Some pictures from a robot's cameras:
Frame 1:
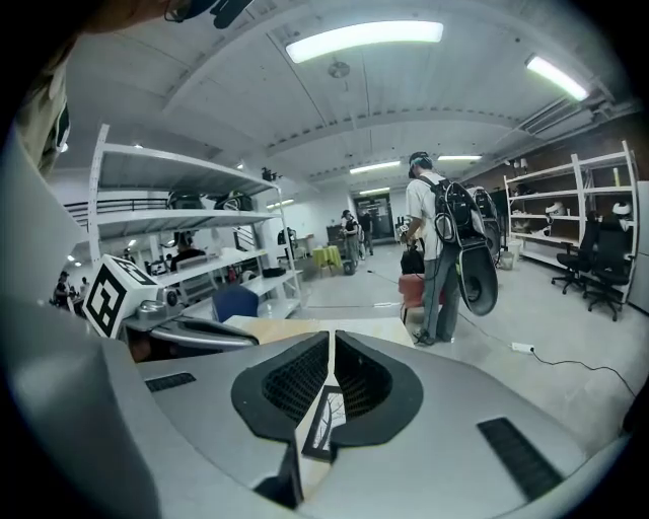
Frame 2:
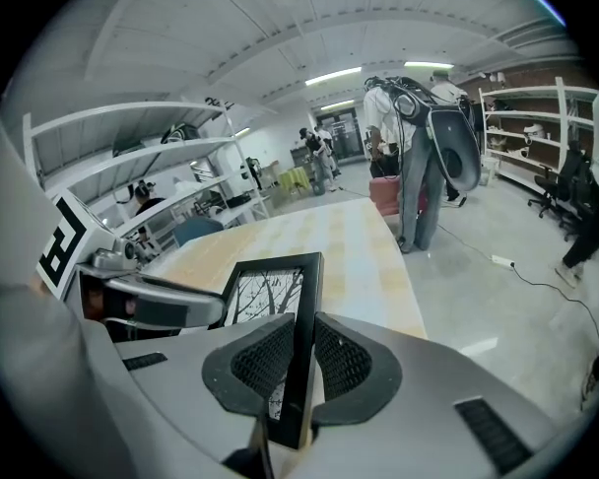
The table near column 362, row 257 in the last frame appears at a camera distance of 0.6 feet.
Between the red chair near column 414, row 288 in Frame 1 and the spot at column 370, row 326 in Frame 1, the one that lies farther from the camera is the red chair near column 414, row 288 in Frame 1.
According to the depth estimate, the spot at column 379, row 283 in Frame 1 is 9.5 feet from the camera.
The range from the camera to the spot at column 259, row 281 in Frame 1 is 6.4 feet.
